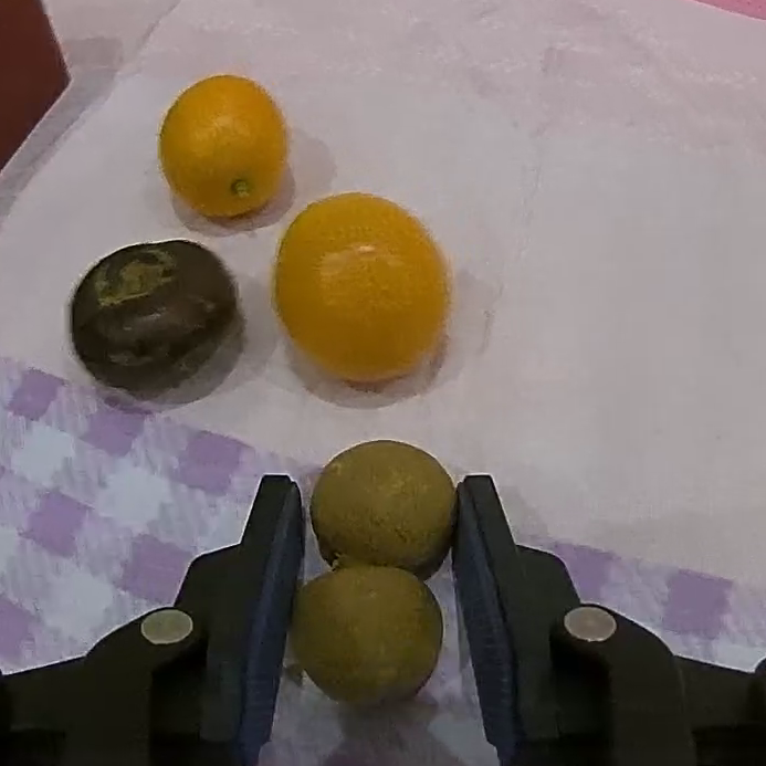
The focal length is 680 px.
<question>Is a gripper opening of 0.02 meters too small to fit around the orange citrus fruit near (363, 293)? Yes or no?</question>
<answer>Yes.</answer>
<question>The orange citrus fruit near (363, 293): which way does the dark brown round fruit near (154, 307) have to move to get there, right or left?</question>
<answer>Right.</answer>
